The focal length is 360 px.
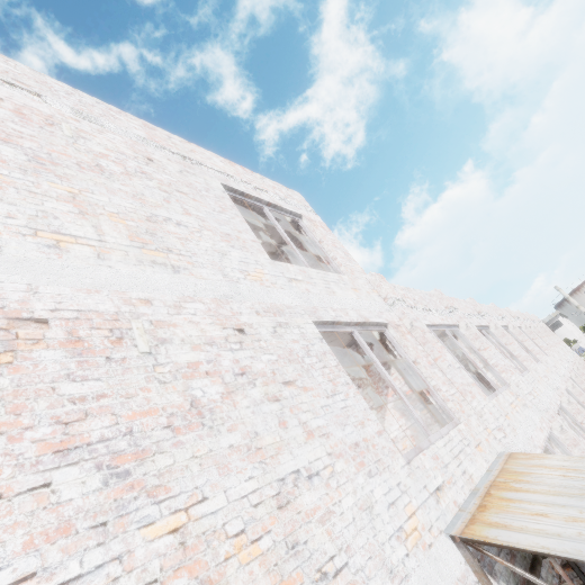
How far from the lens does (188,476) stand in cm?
257

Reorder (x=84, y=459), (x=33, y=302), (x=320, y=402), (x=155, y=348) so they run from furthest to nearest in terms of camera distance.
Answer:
(x=320, y=402) → (x=155, y=348) → (x=33, y=302) → (x=84, y=459)

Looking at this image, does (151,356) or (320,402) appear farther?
(320,402)

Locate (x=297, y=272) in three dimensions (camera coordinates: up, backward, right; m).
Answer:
(0.35, -6.24, 0.10)

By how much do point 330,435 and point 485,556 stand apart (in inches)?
87.3

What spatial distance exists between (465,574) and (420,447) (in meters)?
1.51

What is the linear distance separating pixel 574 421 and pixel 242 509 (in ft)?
48.8

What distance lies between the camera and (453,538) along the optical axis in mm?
3788

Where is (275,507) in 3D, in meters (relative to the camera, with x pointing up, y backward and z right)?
(-1.64, -2.81, -0.13)

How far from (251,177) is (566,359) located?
25.5 m

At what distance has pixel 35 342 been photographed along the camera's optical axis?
8.47 feet

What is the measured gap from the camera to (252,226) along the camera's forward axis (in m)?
8.86

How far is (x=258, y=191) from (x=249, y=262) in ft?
10.7

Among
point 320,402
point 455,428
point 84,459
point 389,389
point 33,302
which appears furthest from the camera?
point 389,389

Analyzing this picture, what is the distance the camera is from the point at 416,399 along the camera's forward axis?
23.7ft

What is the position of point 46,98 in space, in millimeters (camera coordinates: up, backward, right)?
(2740, -5120, -3453)

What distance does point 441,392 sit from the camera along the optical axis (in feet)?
21.4

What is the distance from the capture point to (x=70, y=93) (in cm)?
568

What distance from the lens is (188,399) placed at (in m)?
3.02

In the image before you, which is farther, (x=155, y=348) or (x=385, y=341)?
(x=385, y=341)

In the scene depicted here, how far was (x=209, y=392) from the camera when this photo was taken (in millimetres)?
3213

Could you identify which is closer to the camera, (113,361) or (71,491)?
(71,491)

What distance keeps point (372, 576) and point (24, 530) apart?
2.47 meters
